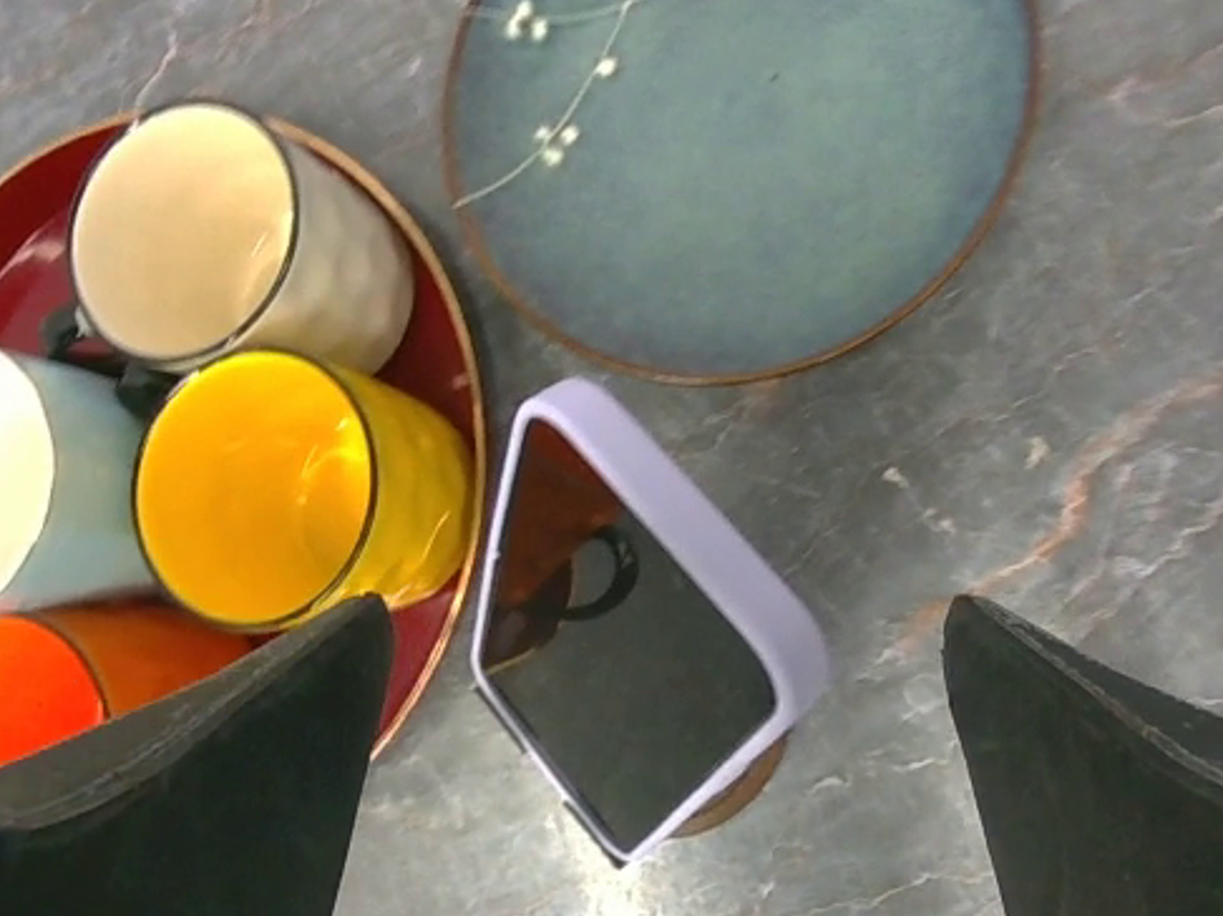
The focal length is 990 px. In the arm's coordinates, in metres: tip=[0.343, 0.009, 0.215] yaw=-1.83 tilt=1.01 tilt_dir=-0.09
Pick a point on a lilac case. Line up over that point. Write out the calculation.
Lilac case: at (650, 484)
Where the gripper would land: (692, 616)
Gap right in the image ≈ -0.006 m
Gap up in the image ≈ 0.022 m
Image right, in the arm's axes = (cos(yaw), sin(yaw)) = (cos(-1.83), sin(-1.83)) = (-0.256, -0.967)
Image up, in the arm's axes = (-sin(yaw), cos(yaw)) = (0.967, -0.256)
Move = gap right × image right + gap up × image up = -0.006 × (-0.256, -0.967) + 0.022 × (0.967, -0.256) = (0.023, 0.000) m
New position = tip + move = (0.343, 0.009) + (0.023, 0.000) = (0.366, 0.009) m
Length of the move = √(0.023² + 0.000²) = 0.023 m
Already lined up (within 0.02 m)? 0.023 ≥ 0.02, so no
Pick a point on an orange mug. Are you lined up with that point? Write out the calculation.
Orange mug: at (8, 685)
Where the gripper would land: (692, 616)
Gap right in the image ≈ -0.254 m
Gap up in the image ≈ -0.025 m
Image right, in the arm's axes = (cos(yaw), sin(yaw)) = (cos(-1.83), sin(-1.83)) = (-0.256, -0.967)
Image up, in the arm's axes = (-sin(yaw), cos(yaw)) = (0.967, -0.256)
Move = gap right × image right + gap up × image up = -0.254 × (-0.256, -0.967) + (-0.025) × (0.967, -0.256) = (0.041, 0.252) m
New position = tip + move = (0.343, 0.009) + (0.041, 0.252) = (0.384, 0.261) m
Length of the move = √(0.041² + 0.252²) = 0.255 m
Lined up (within 0.02 m)? 0.255 ≥ 0.02, so no
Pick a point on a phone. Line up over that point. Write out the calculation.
Phone: at (645, 655)
Where the gripper would land: (692, 616)
Gap right in the image ≈ -0.015 m
Gap up in the image ≈ -0.008 m
Image right, in the arm's axes = (cos(yaw), sin(yaw)) = (cos(-1.83), sin(-1.83)) = (-0.256, -0.967)
Image up, in the arm's axes = (-sin(yaw), cos(yaw)) = (0.967, -0.256)
Move = gap right × image right + gap up × image up = -0.015 × (-0.256, -0.967) + (-0.008) × (0.967, -0.256) = (-0.004, 0.017) m
New position = tip + move = (0.343, 0.009) + (-0.004, 0.017) = (0.339, 0.026) m
Length of the move = √((-0.004)² + 0.017²) = 0.017 m
Already lined up (within 0.02 m)? 0.017 < 0.02, so yes
